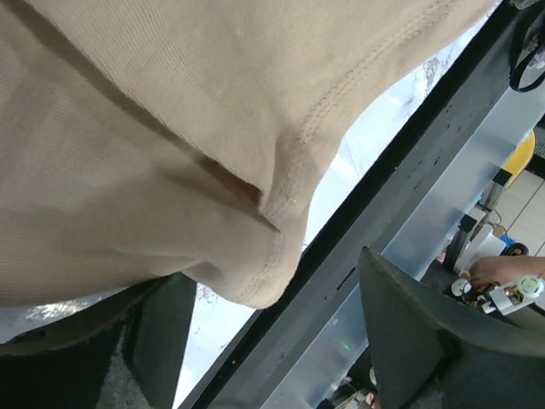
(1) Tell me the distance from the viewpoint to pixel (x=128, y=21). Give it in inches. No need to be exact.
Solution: It's about 3 in away.
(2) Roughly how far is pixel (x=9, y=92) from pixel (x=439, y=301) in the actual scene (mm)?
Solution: About 100 mm, straight-line.
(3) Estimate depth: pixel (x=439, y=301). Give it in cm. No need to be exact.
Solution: Roughly 9 cm from the viewpoint.
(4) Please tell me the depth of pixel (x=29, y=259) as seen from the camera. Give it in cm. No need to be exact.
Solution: About 10 cm.
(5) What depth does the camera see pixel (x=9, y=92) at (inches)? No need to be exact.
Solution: Close to 3 in.
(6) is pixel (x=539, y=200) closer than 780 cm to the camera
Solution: Yes.
